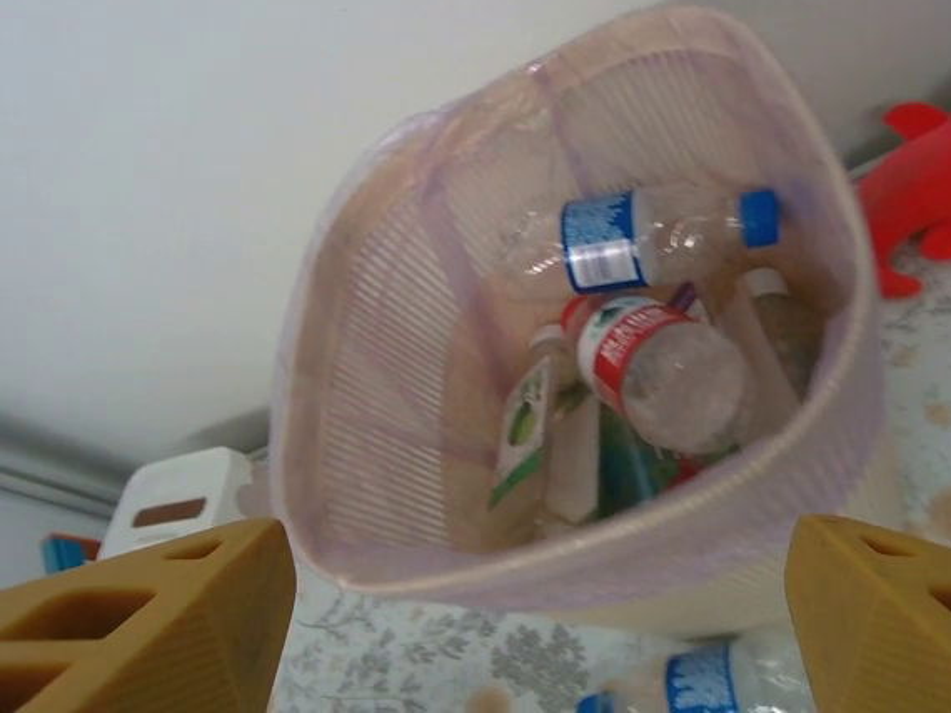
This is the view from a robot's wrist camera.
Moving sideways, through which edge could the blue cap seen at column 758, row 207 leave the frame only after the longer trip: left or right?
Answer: left
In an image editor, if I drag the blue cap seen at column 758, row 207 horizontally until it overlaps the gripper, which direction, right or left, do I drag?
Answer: left
